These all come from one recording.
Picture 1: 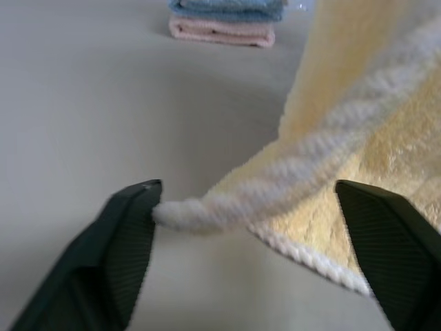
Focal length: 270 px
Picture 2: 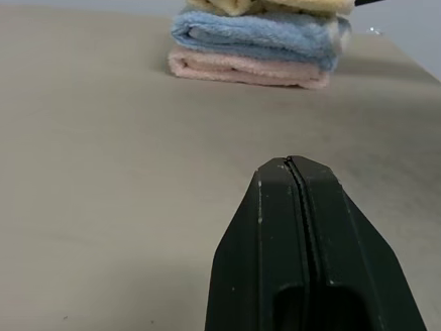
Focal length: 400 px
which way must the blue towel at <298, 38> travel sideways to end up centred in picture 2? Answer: left
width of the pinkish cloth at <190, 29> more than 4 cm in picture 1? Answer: no
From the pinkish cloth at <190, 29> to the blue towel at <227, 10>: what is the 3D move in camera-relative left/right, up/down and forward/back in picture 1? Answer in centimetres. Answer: right 4.9 cm, up 1.4 cm, back 1.8 cm
